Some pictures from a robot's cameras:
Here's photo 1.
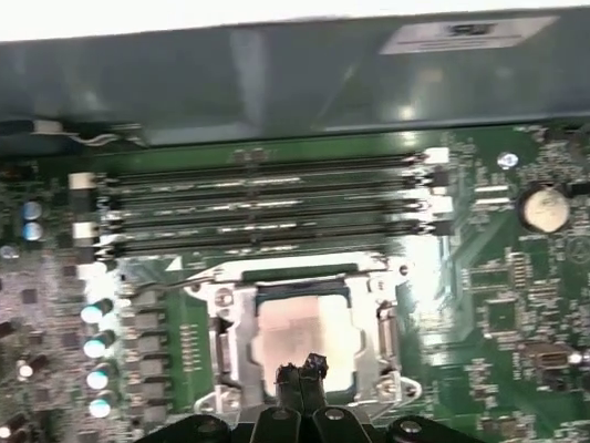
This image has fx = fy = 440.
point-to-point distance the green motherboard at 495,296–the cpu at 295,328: 3.8 inches.
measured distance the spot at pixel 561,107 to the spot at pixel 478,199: 2.0 inches.
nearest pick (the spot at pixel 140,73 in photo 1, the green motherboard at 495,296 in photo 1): The spot at pixel 140,73 in photo 1.
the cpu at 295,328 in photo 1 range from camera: 7.6 inches.
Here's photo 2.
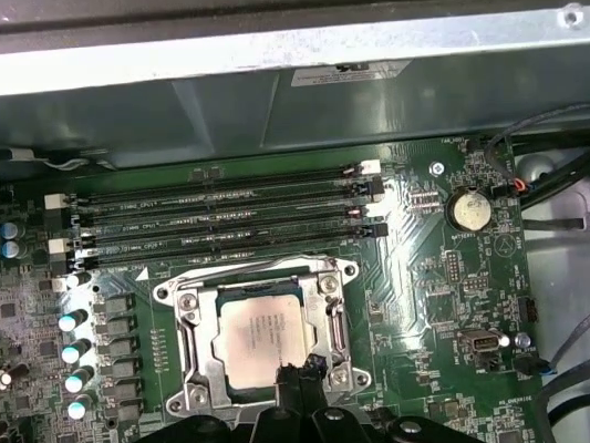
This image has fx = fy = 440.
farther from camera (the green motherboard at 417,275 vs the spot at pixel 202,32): The green motherboard at 417,275.
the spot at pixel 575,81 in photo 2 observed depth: 6.3 inches.
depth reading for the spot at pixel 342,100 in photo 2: 5.7 inches.
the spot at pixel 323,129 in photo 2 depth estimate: 7.2 inches.
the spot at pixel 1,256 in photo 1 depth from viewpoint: 7.5 inches.
